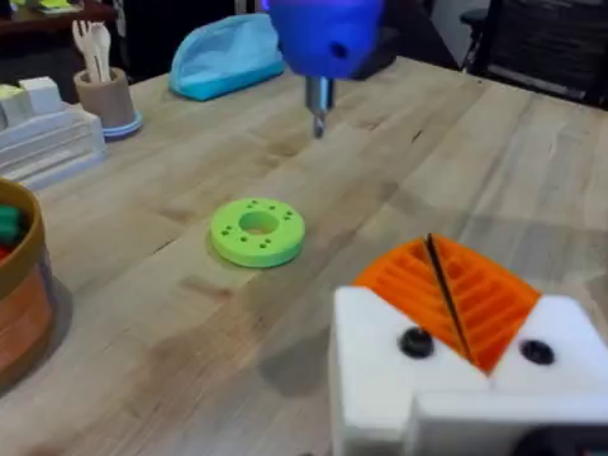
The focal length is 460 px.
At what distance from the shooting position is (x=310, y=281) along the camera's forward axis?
40.7 centimetres

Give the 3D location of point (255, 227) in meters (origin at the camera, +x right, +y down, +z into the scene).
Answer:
(-0.048, -0.001, 0.455)

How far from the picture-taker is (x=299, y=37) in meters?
0.170

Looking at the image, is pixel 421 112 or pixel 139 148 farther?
pixel 421 112

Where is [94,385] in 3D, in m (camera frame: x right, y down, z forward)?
(-0.140, 0.106, 0.310)

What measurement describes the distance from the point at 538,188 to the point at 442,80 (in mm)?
378

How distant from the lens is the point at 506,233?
49.1 cm

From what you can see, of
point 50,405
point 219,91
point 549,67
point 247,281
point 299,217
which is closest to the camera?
point 50,405

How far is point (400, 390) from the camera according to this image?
3.93 inches

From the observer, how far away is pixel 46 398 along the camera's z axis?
30.0 cm

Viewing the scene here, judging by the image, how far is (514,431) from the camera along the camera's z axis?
0.086m

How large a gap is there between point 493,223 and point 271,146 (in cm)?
28.8

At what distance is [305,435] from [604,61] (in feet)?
5.392

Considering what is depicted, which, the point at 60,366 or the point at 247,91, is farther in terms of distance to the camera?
the point at 247,91

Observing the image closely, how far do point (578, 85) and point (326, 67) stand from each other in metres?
1.686

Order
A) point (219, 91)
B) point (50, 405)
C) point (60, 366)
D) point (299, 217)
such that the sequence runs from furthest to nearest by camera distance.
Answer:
point (219, 91)
point (299, 217)
point (60, 366)
point (50, 405)

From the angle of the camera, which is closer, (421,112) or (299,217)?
(299,217)

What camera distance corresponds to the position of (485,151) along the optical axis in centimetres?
64.6

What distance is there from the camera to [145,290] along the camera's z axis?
1.254ft

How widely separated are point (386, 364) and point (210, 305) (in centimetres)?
28.5

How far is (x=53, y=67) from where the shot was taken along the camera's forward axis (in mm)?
2074

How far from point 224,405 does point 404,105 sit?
0.589 metres

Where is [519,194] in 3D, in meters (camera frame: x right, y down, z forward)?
(0.264, -0.041, 0.560)
